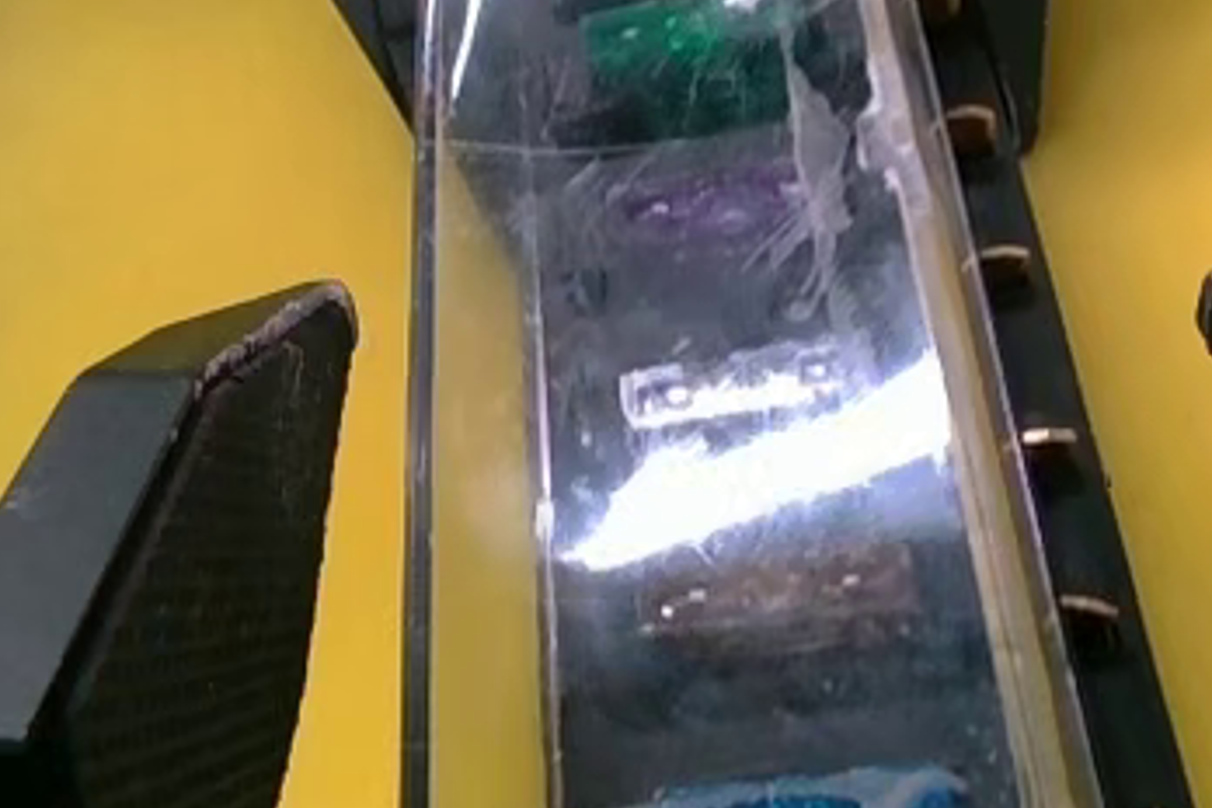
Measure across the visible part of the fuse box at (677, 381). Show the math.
Physical span ~ 4.6 cm
Endpoints: (407, 444), (991, 310)
Apparent span = sqrt((991 - 407)**2 + (444 - 310)**2) = 599 px
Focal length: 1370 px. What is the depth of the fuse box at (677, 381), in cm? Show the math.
Distance = focal length * physical span / apparent span = 1370 * 4.6 / 599 = 10.5 cm
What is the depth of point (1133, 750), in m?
0.104
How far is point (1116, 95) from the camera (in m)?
0.133
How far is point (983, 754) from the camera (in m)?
0.086
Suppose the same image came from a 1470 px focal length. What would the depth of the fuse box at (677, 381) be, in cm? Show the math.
Distance = focal length * physical span / apparent span = 1470 * 4.6 / 599 = 11.3 cm
